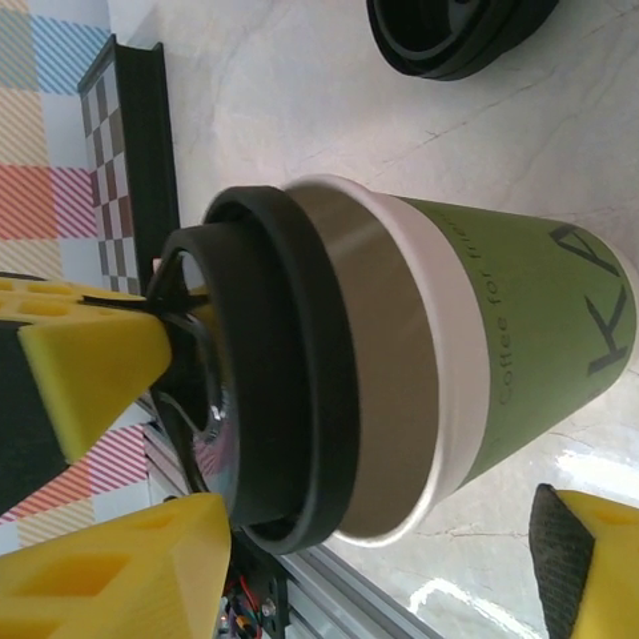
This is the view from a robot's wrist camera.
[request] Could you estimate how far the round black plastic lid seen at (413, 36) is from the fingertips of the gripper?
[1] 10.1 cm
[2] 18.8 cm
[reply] 2
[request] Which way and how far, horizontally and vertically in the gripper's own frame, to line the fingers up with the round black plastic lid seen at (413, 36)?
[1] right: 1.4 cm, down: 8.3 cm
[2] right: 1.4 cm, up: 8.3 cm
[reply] 2
